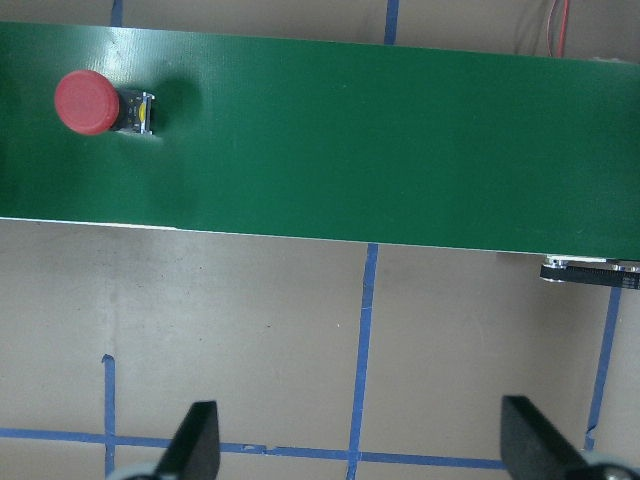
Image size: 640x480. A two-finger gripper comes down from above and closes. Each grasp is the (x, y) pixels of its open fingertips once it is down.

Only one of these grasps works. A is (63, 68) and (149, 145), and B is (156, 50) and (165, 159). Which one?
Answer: A

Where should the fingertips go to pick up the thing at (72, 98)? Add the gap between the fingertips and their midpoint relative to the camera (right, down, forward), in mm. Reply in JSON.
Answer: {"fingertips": [[99, 152], [119, 63]], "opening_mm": 61, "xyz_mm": [-144, -90, 314]}

